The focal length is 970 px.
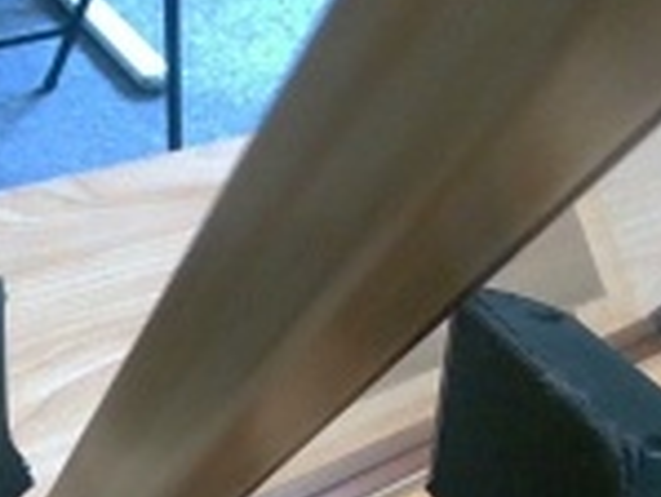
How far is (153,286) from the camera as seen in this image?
406 mm

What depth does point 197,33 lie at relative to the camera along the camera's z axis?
1914 millimetres

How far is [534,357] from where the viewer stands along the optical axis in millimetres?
92

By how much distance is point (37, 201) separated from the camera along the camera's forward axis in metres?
0.43

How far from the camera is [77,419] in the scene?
337mm

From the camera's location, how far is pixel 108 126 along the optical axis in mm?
1577
